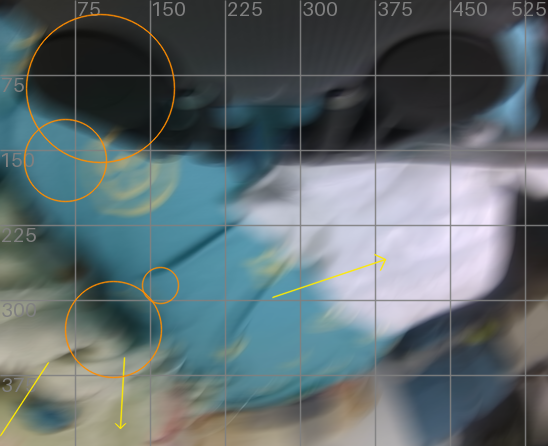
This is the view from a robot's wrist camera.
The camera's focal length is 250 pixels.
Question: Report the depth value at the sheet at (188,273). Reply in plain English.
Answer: Approximately 26.6cm.

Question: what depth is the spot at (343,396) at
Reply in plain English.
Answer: I'd say 81.0cm.

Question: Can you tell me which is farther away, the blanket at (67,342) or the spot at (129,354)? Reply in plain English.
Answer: The spot at (129,354).

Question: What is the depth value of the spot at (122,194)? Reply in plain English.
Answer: Maybe 18.7cm.

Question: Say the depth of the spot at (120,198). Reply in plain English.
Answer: The depth is 19.0cm.

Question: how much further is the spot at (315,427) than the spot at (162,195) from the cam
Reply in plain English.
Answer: Something like 58.0cm.

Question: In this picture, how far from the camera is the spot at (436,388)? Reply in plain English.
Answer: It's 93.0cm away.

